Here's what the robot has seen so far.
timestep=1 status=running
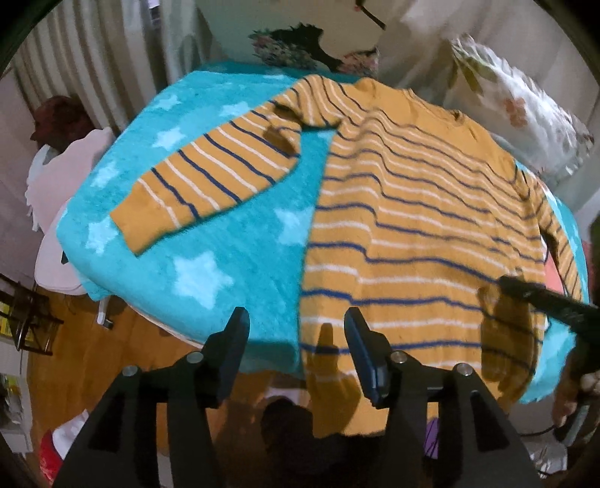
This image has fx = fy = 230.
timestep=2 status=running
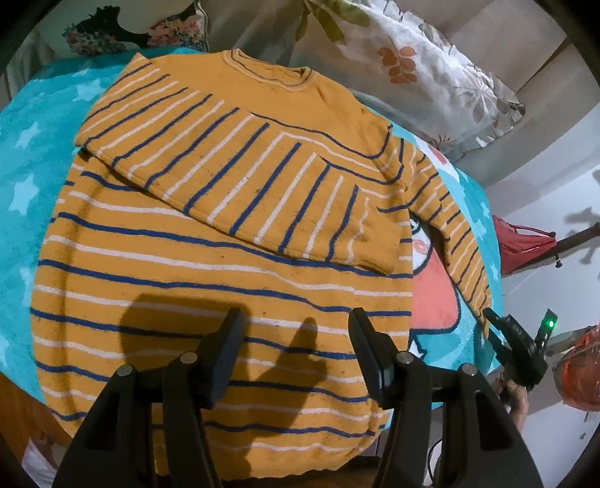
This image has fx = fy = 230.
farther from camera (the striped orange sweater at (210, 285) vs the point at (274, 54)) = point at (274, 54)
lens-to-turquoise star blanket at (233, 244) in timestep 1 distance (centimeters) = 21.1
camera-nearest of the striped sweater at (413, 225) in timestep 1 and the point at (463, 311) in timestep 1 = point at (463, 311) in timestep 1
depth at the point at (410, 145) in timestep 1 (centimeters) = 26.8
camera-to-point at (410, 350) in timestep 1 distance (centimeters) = 16.0
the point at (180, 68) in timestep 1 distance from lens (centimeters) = 34.8
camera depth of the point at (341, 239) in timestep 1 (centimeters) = 19.6
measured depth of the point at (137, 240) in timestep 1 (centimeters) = 19.0
